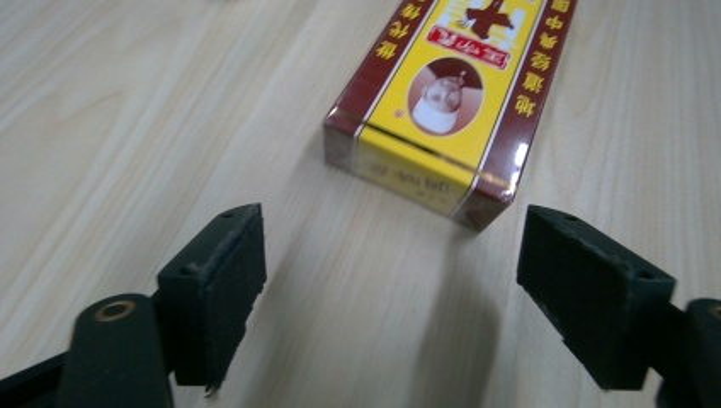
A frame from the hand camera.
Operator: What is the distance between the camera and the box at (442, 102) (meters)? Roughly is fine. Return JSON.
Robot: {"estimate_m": 0.11}
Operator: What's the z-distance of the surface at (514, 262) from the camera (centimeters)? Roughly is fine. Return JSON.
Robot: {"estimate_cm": 12}
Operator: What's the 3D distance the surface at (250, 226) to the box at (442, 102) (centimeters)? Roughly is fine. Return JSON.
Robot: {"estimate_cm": 7}
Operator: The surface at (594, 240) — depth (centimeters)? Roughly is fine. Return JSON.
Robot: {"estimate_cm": 7}
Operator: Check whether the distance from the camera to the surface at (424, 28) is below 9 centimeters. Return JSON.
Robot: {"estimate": false}
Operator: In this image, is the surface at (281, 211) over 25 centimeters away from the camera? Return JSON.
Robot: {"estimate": false}
